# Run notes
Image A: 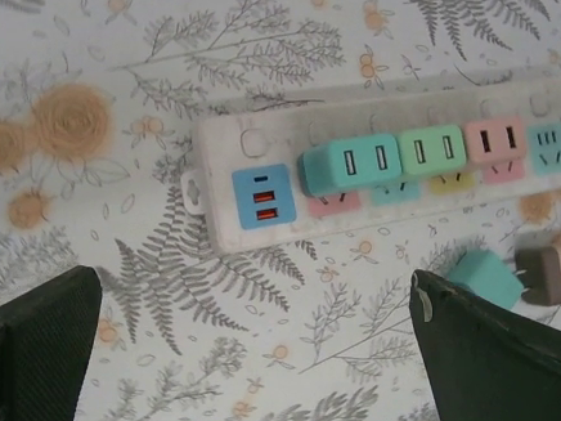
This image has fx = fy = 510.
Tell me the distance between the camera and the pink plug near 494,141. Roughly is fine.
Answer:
29 cm
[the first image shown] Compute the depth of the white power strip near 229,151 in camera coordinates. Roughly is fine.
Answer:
28 cm
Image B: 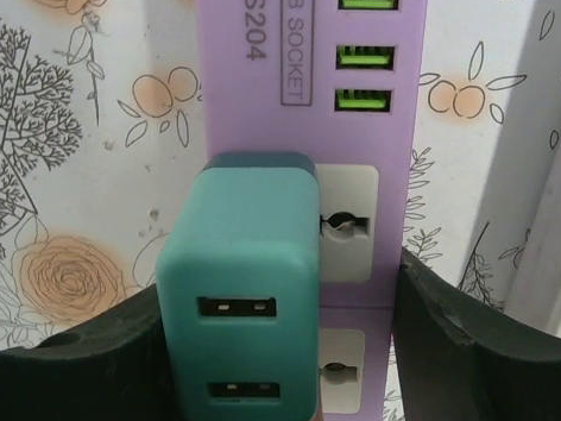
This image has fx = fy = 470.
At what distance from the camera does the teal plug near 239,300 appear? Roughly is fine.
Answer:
8 cm
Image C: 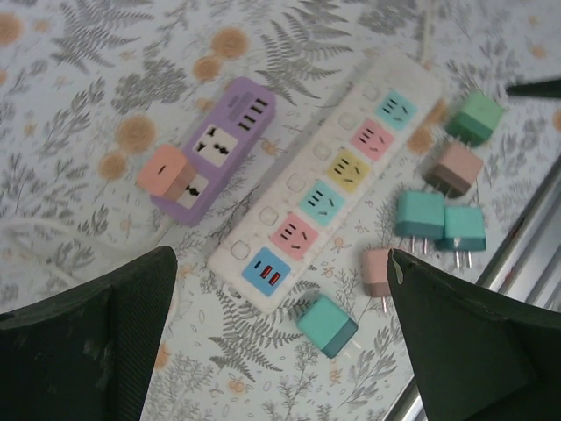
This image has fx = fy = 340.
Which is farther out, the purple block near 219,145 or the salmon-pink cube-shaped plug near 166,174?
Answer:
The purple block
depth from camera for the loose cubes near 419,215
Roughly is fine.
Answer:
34 cm
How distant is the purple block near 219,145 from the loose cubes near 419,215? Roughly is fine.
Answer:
21 cm
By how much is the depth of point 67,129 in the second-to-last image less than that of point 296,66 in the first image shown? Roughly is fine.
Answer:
19 cm
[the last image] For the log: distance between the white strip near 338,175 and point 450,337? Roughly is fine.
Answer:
26 cm
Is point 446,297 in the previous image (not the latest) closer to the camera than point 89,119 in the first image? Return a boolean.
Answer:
True
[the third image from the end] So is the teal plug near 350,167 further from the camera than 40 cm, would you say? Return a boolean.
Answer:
False
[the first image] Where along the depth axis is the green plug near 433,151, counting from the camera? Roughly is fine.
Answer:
27 cm
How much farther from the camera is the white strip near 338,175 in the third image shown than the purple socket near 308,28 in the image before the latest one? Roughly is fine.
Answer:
24 cm
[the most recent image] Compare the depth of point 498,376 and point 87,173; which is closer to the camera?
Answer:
Point 498,376
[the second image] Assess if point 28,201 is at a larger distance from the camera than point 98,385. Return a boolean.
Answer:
True
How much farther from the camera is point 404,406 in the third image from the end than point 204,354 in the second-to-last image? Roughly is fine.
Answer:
26 cm
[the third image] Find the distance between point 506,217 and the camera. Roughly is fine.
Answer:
37 cm
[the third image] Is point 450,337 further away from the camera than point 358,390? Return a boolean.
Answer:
False
